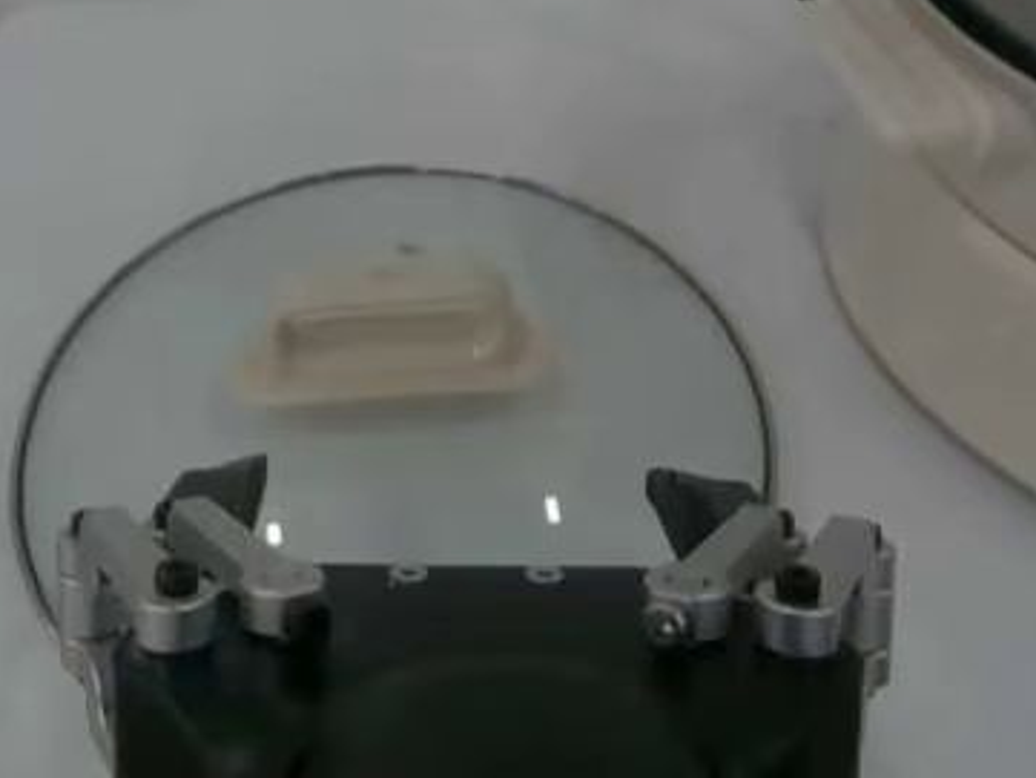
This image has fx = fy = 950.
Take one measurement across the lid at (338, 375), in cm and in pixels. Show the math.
Real size ~ 28.1 cm
Edges: (34, 392), (742, 353)
Size in pixels = sqrt((742 - 34)**2 + (392 - 353)**2) = 709 px
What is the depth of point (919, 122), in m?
0.282
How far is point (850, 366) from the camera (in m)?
0.375
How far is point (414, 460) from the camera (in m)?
0.344
